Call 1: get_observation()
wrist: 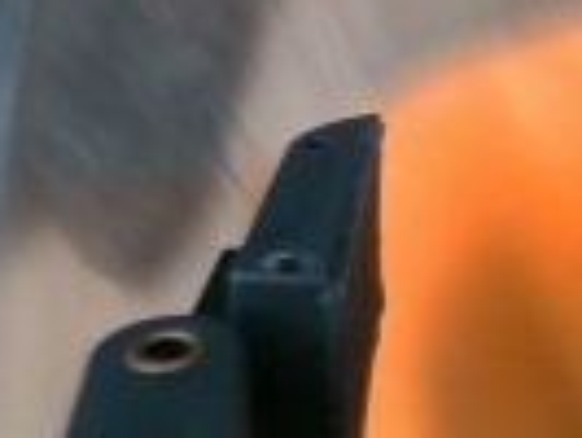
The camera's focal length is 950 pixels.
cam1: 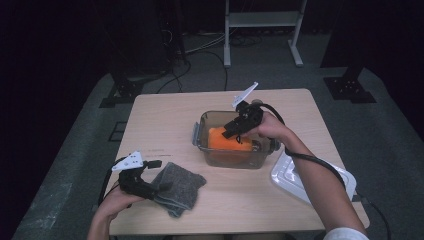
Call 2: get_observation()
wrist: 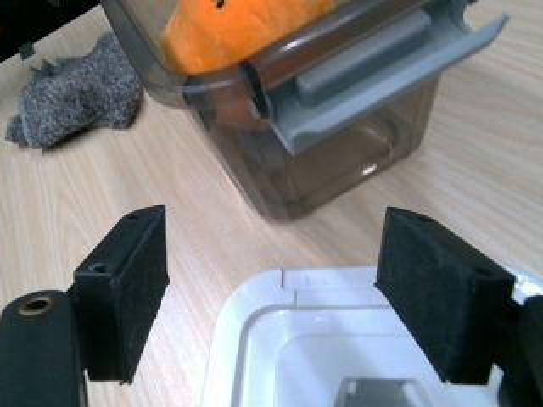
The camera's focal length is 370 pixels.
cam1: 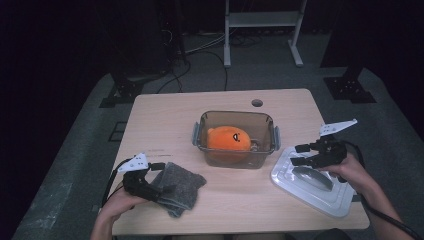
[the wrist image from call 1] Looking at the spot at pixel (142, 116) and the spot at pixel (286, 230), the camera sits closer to the spot at pixel (286, 230).
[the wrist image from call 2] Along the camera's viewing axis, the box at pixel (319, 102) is 0.149 meters out.
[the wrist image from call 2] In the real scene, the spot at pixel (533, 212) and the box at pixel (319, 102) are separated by 0.143 meters, point to point.
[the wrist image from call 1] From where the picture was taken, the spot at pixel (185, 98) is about 0.272 meters away.
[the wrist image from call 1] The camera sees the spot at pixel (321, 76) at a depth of 0.274 meters.
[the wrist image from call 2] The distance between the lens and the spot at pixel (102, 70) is 0.369 meters.
